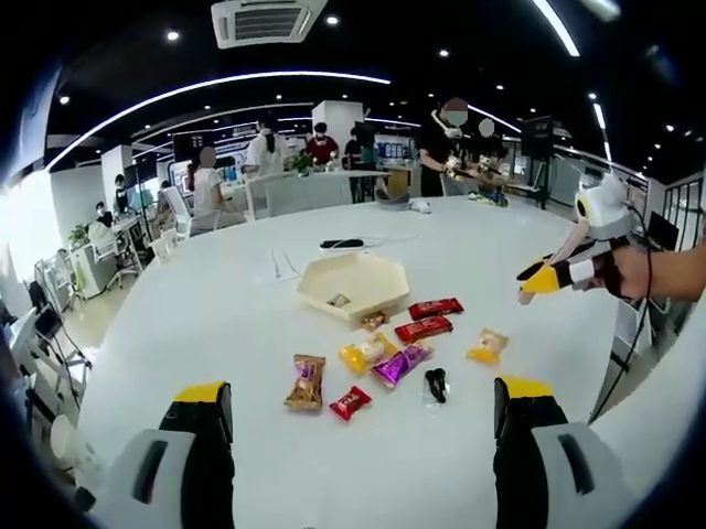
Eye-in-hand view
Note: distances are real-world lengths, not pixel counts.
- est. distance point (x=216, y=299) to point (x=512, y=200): 80.2 in.
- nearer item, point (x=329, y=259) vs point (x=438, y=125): Point (x=329, y=259).
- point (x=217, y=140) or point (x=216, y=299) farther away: Point (x=217, y=140).
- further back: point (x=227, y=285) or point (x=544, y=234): Point (x=544, y=234).
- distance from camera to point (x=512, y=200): 61.1 in.
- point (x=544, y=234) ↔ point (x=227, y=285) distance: 47.7 in.
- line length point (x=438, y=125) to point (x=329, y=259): 61.9 in.
